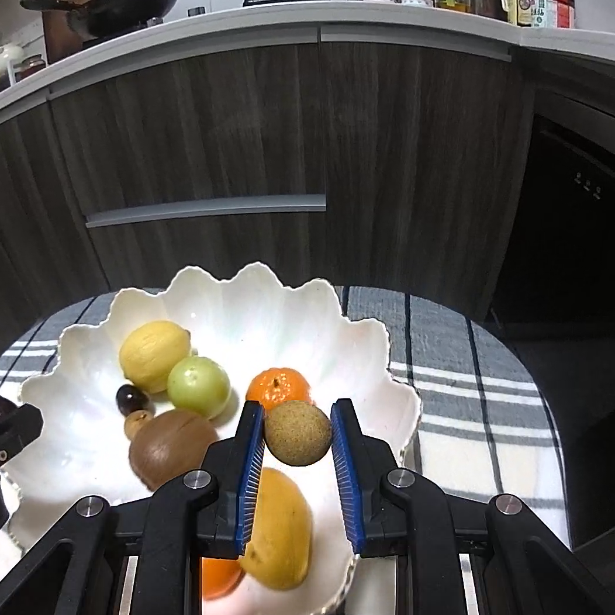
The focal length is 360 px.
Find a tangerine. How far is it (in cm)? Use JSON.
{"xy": [281, 389], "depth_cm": 23.8}
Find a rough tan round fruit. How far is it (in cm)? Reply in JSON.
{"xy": [297, 432], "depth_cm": 10.7}
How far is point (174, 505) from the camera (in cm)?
6.6
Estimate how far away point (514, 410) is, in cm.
25.3
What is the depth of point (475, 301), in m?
0.838
